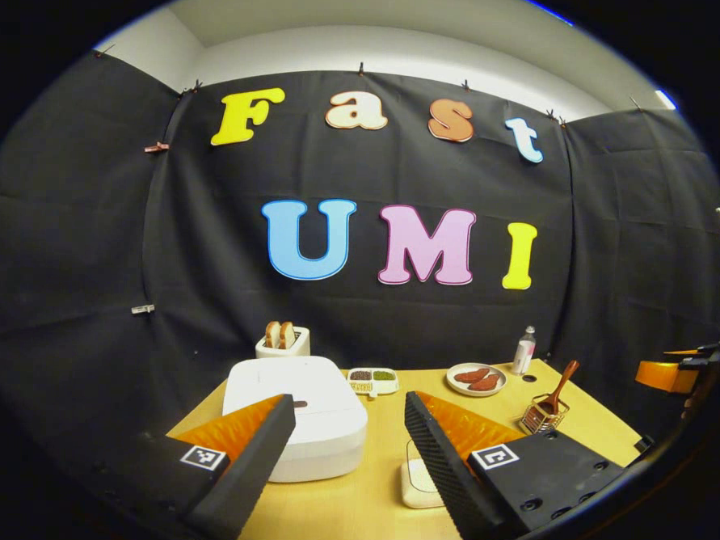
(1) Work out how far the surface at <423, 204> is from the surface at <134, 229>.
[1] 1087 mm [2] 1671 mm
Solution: [1] 1087 mm
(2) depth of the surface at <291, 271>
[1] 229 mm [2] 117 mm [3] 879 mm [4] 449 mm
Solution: [3] 879 mm
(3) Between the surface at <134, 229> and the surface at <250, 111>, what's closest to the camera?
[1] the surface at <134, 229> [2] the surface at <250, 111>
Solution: [1] the surface at <134, 229>
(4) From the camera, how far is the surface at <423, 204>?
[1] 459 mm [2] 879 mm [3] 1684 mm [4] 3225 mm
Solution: [2] 879 mm
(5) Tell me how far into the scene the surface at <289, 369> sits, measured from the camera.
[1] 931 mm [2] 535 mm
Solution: [2] 535 mm
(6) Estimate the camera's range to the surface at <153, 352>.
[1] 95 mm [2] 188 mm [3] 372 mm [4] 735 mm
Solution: [4] 735 mm
